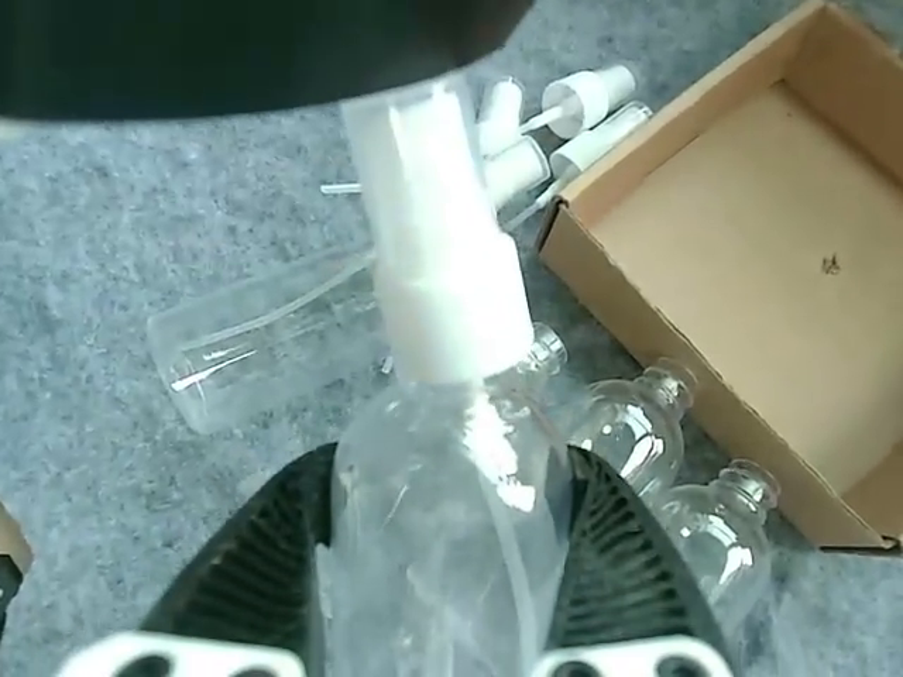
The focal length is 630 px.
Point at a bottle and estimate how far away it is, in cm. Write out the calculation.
Pixel: (625, 422)
Endpoints: (598, 382), (683, 448)
Span in the image = sqrt((683 - 598)^2 + (448 - 382)^2) = 108 px
Actual span: about 3.5 cm
Depth = focal length * actual span / span in the image = 630 * 3.5 / 108 = 20.4 cm
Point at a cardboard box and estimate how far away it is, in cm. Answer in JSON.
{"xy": [731, 243], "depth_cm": 26.0}
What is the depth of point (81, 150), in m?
0.249
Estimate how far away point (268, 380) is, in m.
0.224
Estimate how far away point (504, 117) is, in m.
0.252
